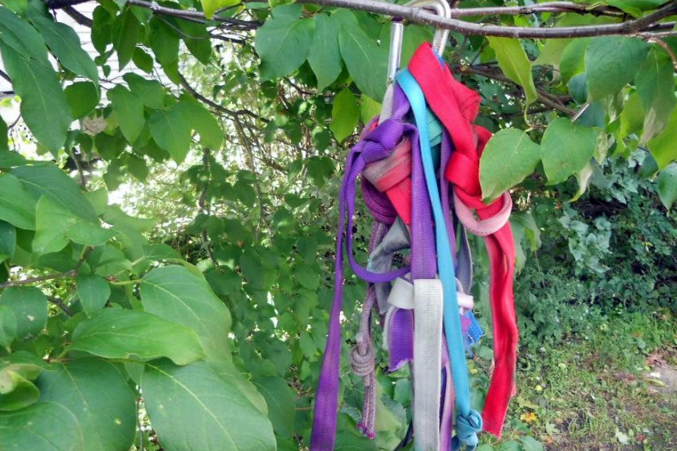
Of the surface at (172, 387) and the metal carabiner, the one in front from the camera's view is the surface at (172, 387).
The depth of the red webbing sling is 518 mm.
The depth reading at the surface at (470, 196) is 520 mm.
